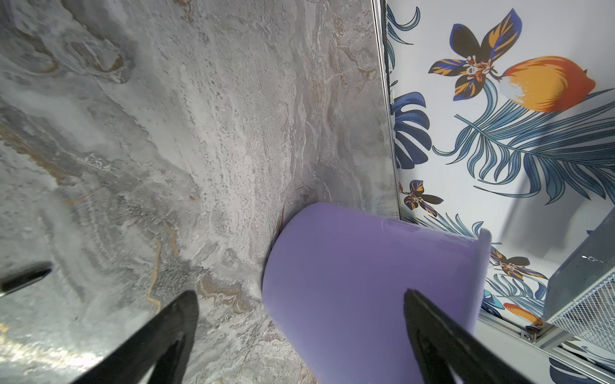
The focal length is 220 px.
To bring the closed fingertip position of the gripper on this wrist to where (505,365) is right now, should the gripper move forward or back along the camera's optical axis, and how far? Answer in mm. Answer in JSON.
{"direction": "back", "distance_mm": 41}

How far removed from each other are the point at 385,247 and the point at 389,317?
0.322 feet

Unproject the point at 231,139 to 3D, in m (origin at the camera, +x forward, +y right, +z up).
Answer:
(0.172, -0.058, 0.033)

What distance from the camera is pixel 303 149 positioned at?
24.2 centimetres

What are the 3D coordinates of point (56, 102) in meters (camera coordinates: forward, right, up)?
(0.099, -0.114, 0.035)

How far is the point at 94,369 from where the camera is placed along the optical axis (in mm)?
63

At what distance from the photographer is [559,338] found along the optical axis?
1.770ft

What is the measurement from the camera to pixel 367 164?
1.214 feet

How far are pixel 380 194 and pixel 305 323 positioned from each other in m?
0.312

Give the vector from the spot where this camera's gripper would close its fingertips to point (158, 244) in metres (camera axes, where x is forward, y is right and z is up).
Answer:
(0.052, -0.100, 0.011)

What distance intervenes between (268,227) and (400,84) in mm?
358

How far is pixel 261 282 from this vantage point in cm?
23.8

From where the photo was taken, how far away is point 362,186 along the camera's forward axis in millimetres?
374

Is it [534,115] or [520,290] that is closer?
[534,115]

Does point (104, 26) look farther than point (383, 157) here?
No

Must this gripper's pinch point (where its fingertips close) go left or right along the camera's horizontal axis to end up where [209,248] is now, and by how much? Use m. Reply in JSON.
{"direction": "left", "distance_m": 0.078}

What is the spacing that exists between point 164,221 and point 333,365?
15.7cm

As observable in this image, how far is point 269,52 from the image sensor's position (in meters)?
0.182

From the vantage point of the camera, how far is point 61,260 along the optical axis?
4.40 inches

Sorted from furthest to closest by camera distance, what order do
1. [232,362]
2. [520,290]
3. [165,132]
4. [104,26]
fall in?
[520,290] > [232,362] > [165,132] > [104,26]

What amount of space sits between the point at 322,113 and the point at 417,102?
0.845 ft

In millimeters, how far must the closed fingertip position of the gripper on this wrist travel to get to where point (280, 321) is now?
147

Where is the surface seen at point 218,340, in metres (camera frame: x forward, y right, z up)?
(0.212, -0.084, -0.145)

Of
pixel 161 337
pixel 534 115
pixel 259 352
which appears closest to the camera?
pixel 161 337

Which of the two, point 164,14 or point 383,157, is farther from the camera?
point 383,157

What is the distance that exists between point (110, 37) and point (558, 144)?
52.7cm

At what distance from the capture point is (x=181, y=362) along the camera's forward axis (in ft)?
0.294
